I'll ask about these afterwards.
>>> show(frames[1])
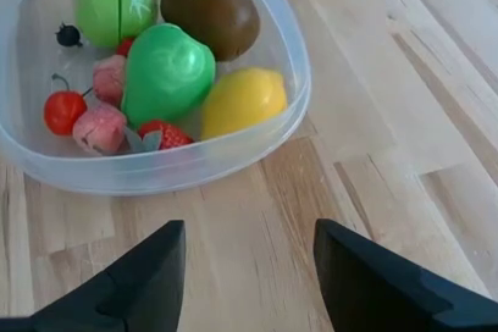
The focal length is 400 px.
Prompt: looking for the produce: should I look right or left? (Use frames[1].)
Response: left

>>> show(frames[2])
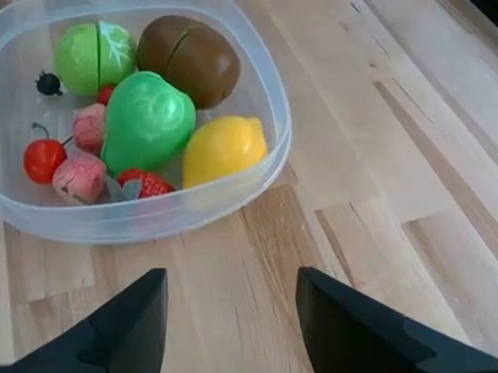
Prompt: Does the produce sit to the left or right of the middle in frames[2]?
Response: left

